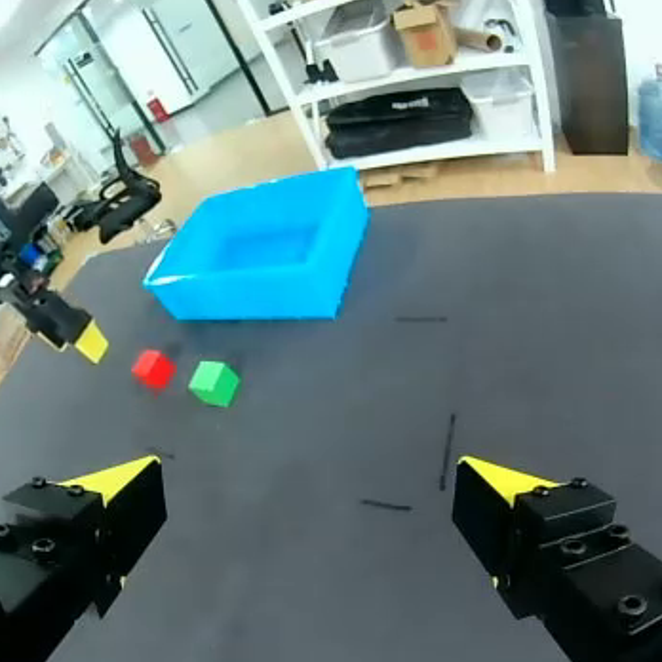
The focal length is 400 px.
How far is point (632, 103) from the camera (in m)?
1.294
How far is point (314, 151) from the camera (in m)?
1.871
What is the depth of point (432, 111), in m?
1.615
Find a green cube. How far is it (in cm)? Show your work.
Position in the image: (214, 383)
Edge pixels: (194, 372), (237, 394)
Span in the image = √((237 − 194)² + (394 − 372)²) = 48 px
True span ≈ 4.5 cm
Depth = focal length × true span ÷ span in the image = 400 × 4.5 ÷ 48 = 37.5 cm
